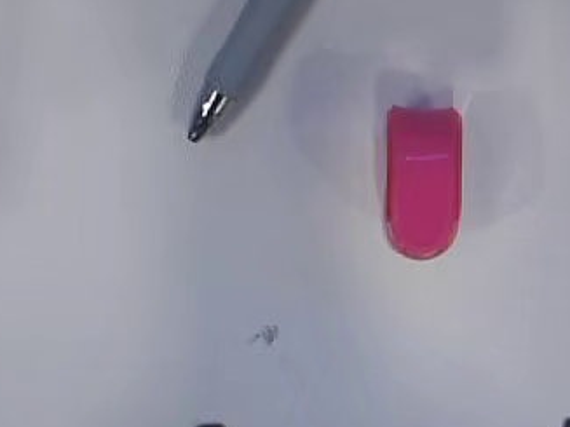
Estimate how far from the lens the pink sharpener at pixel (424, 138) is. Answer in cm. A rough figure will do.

21 centimeters

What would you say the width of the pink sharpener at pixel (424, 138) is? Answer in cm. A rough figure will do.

2 centimeters

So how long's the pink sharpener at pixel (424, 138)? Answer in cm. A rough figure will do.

4 centimeters

